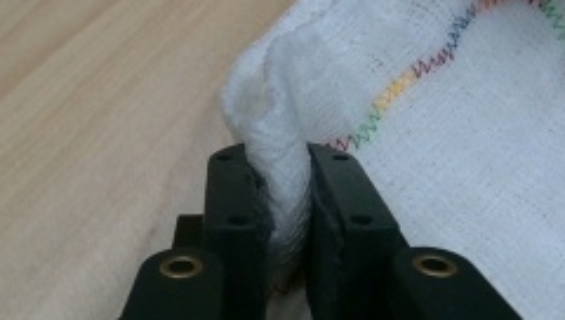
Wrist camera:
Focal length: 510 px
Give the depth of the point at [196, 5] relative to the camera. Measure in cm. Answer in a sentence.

I'd say 15.9 cm.

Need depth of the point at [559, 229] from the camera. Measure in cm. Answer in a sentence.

The point at [559, 229] sits about 11.2 cm away.

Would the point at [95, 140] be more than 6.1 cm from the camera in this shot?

Yes.

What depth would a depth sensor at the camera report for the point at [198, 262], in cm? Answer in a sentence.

The depth is 7.1 cm.

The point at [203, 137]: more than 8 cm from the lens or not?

Yes.

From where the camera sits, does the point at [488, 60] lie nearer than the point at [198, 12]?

Yes.

